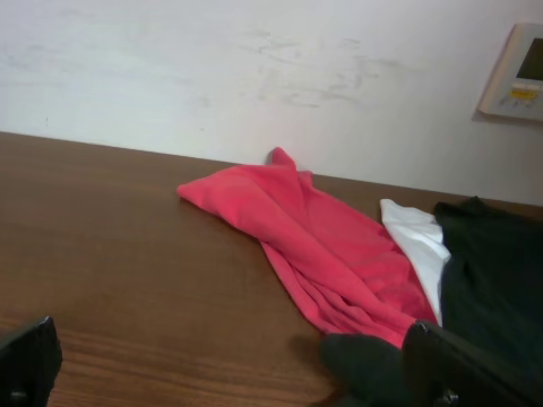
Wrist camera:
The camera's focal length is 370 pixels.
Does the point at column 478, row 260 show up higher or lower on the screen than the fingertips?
higher
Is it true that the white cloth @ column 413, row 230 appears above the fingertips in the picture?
yes
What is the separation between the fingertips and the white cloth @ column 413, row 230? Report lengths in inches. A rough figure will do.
17 in
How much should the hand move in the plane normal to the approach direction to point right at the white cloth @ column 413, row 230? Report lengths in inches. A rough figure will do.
9 in to the right / 6 in down
